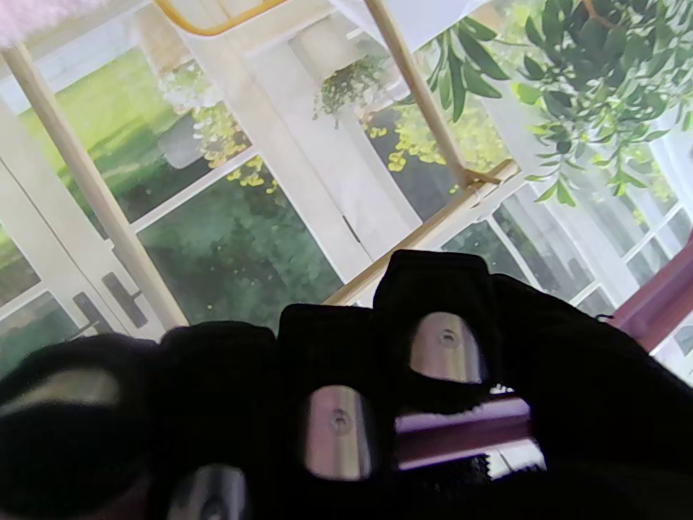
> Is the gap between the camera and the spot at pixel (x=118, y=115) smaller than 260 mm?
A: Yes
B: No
B: No
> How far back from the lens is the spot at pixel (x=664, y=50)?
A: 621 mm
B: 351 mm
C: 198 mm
A: 621 mm
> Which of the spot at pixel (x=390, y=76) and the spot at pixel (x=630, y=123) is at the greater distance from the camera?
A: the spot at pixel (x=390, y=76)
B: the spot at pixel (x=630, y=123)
B: the spot at pixel (x=630, y=123)
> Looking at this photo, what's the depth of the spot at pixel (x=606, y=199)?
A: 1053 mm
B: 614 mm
B: 614 mm
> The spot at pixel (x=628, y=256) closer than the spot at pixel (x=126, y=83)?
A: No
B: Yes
A: No
